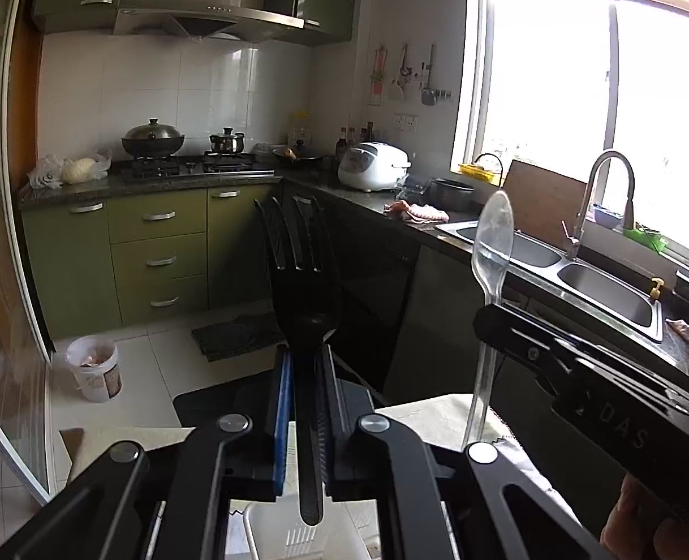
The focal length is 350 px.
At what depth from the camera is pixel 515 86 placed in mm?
1309

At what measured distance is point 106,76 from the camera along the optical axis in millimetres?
1292

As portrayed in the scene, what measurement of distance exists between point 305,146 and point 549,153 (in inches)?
51.95

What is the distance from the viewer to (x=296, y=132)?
2086mm

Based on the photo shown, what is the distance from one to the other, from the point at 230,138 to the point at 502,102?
1.39 metres

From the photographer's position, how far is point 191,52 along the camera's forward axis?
1.53 m

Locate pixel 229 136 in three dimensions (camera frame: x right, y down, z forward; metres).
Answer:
(-0.588, -0.757, 1.642)

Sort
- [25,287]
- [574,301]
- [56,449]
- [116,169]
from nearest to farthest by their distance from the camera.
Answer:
[574,301] → [56,449] → [25,287] → [116,169]

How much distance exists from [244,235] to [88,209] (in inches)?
30.55

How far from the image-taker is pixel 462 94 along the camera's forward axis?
4.643 feet

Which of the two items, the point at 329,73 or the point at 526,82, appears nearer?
the point at 526,82

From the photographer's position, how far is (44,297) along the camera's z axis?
3.725 feet

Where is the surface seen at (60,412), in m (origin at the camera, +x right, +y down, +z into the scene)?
(-1.135, 0.563, 0.990)

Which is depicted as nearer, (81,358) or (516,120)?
(81,358)

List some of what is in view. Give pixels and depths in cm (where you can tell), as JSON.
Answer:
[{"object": "black mat", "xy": [236, 332], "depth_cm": 171.2}, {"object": "white bucket", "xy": [94, 366]}, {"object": "double sink", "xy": [603, 291]}, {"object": "cloth-covered table", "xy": [422, 404], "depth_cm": 50.4}, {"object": "clear spoon", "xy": [492, 240]}, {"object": "black plastic fork", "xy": [301, 261]}]

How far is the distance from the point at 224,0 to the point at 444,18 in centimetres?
111.2

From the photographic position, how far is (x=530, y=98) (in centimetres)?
126.8

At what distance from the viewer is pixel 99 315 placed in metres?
1.36
